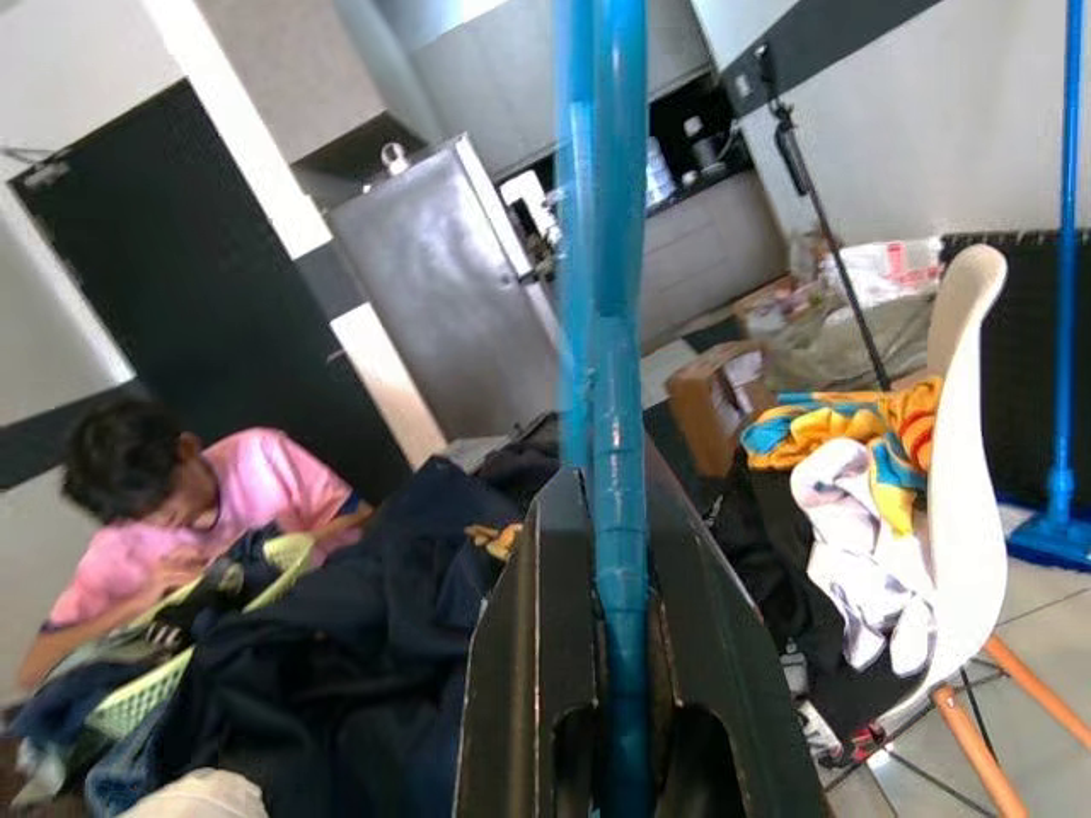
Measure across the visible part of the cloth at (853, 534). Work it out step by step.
True size ~ 23.2 cm
Opposite edges: (816, 450), (915, 671)
Apparent size = sqrt((915 - 816)**2 + (671 - 450)**2) = 242 px
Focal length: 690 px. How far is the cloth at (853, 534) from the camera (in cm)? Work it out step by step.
Distance from the camera = focal length * true size / apparent size = 690 * 23.2 / 242 = 66.1 cm
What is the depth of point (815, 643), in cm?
65.8
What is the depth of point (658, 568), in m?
0.075
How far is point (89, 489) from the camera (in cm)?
115.2
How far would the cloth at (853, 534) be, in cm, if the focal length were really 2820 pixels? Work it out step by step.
Distance from the camera = focal length * true size / apparent size = 2820 * 23.2 / 242 = 270.3 cm
